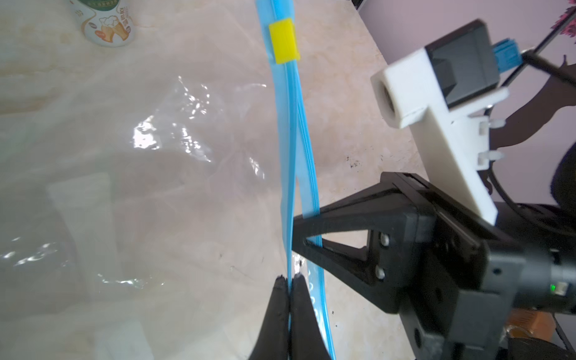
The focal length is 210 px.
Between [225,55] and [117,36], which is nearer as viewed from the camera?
[117,36]

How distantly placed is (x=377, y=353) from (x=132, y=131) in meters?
0.444

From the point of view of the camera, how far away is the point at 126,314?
22.1 centimetres

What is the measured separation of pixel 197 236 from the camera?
0.264 m

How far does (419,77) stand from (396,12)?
2.077 feet

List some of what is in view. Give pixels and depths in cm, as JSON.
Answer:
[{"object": "zip-top bag", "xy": [166, 174], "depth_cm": 27.0}]

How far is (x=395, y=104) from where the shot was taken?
106mm

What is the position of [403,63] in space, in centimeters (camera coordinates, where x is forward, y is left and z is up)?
(9.9, -5.6, 5.3)

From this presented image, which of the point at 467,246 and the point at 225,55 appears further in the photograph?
the point at 225,55

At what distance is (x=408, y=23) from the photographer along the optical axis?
532 millimetres

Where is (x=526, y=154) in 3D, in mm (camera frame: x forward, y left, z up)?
(432, -496, 49)

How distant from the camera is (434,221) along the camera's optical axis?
0.366ft

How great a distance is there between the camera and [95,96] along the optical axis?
0.264 m

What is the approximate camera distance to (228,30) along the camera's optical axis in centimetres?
37.5

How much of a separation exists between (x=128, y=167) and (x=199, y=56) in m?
0.203

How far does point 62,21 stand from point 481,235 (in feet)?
1.599

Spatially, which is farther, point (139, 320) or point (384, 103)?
point (139, 320)

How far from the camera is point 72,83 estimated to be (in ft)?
0.846
